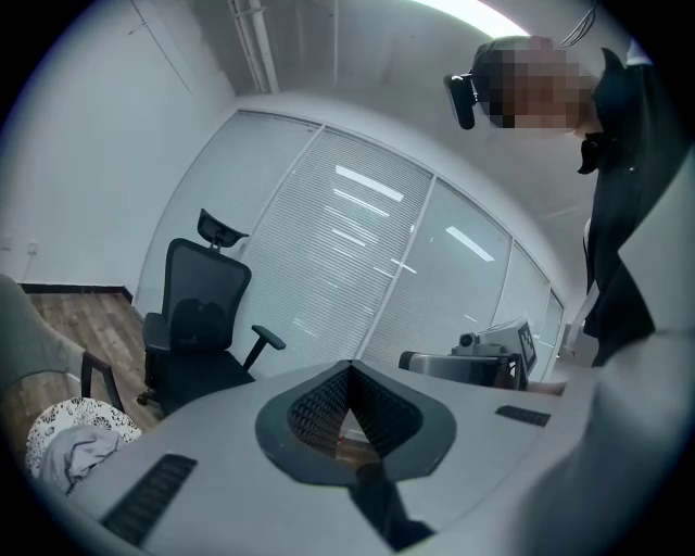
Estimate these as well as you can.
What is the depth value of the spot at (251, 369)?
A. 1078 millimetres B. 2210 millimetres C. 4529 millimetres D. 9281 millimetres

A

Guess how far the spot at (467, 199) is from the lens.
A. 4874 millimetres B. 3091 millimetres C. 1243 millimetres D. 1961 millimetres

C

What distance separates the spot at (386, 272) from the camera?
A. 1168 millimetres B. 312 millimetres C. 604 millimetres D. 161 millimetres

A

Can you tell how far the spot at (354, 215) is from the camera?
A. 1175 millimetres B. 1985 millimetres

A

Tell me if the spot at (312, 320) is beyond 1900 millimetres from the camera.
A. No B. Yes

A

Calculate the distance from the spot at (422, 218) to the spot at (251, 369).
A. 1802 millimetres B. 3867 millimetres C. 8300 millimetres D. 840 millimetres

A

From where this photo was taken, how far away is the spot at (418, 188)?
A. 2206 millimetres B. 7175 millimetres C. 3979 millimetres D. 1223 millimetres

D

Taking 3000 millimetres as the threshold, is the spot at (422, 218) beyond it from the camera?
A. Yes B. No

B

